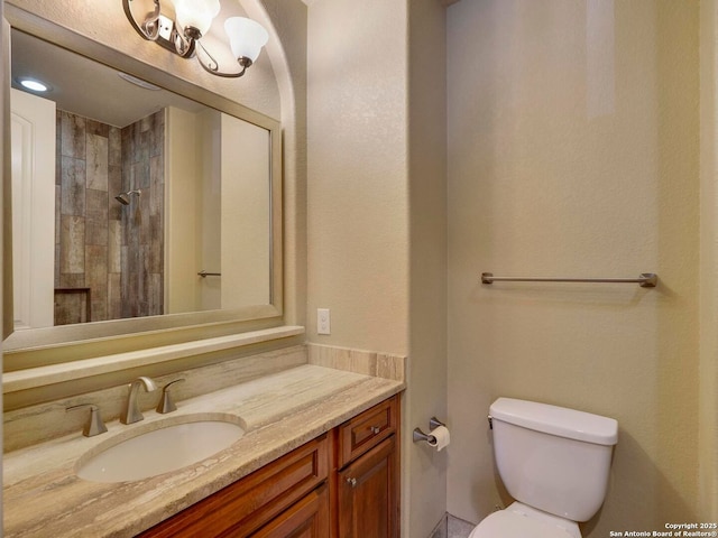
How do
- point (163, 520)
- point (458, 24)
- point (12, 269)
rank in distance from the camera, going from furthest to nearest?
point (458, 24)
point (12, 269)
point (163, 520)

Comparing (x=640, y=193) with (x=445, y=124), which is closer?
(x=640, y=193)

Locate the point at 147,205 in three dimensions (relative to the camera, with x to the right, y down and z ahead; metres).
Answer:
(-0.75, -0.22, 1.34)

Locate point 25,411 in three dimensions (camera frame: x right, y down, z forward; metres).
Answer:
(-0.89, 0.38, 1.01)

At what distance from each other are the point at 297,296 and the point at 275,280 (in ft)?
0.44

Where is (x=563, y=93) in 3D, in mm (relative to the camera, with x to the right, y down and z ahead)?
(874, -749, 1614)

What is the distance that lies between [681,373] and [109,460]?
1931 mm

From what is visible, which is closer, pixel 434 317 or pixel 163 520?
pixel 163 520

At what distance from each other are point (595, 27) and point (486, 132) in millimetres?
557

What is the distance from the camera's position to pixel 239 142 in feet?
5.42

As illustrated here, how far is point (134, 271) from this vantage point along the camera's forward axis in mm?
1298

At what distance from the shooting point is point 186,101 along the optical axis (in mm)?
1441

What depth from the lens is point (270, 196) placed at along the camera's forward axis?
5.82 ft

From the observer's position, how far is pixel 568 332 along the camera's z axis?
161 cm

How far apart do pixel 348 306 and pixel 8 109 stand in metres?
1.30

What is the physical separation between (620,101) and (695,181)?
41 centimetres

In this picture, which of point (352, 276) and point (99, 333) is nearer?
point (99, 333)

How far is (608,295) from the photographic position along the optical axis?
1524 millimetres

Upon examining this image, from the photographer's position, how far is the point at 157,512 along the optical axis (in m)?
0.77

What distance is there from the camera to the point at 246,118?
1.65m

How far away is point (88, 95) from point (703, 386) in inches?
90.1

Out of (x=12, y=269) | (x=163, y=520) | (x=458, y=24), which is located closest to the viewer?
(x=163, y=520)

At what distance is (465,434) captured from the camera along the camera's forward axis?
1.85 metres
